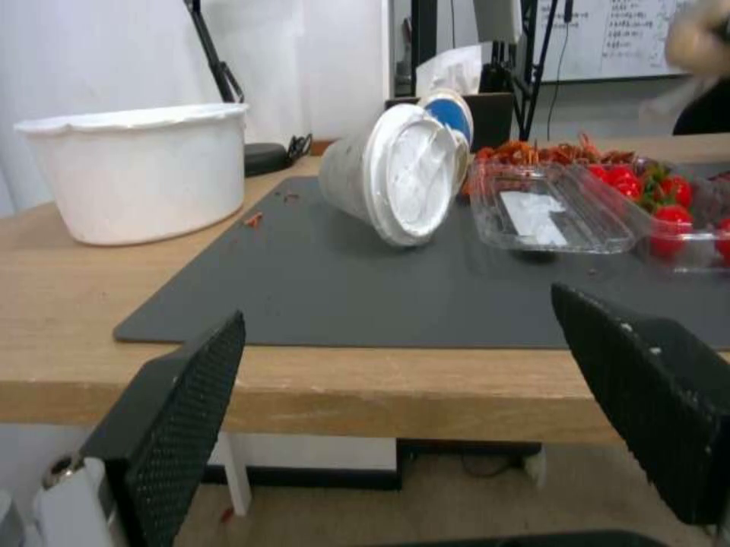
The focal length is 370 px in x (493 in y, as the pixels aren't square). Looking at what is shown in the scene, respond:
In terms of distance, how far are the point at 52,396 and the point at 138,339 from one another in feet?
0.161

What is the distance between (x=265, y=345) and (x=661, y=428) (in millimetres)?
190

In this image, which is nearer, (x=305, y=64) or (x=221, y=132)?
(x=221, y=132)

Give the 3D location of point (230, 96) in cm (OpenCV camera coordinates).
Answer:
(-24.2, -24.5, 66.4)

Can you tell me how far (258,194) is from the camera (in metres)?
0.533

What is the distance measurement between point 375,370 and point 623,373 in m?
0.124

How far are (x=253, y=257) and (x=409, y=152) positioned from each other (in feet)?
0.506

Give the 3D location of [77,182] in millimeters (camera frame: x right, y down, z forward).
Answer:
(-276, -68, 352)

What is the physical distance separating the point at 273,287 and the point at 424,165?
0.142 meters

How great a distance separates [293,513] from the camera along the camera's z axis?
1046 millimetres

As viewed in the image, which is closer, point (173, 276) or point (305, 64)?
point (173, 276)

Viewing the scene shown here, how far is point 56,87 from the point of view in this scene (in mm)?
824

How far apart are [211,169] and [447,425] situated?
0.328 metres

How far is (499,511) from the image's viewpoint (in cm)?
101.8

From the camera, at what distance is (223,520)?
105.0 cm

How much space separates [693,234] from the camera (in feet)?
0.788

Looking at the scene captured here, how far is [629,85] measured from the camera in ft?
8.142

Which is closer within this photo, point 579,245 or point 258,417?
point 258,417

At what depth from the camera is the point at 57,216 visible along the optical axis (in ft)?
1.606

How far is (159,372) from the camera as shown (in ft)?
0.274

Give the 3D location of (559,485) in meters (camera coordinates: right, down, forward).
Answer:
(0.575, 0.462, 1.076)

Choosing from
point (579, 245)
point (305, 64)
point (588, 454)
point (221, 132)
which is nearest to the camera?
point (579, 245)

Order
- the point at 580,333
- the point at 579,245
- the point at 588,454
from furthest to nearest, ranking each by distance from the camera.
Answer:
the point at 588,454 > the point at 579,245 > the point at 580,333
